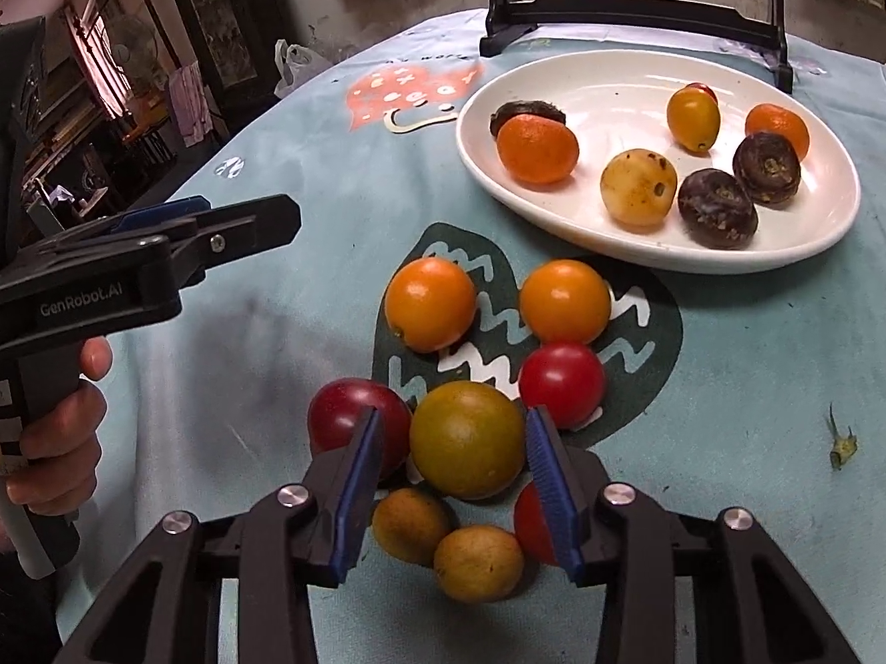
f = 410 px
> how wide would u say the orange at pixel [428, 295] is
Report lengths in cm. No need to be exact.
4 cm
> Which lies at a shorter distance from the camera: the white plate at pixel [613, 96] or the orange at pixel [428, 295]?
the orange
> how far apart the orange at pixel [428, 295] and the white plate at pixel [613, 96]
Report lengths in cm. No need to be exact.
24 cm
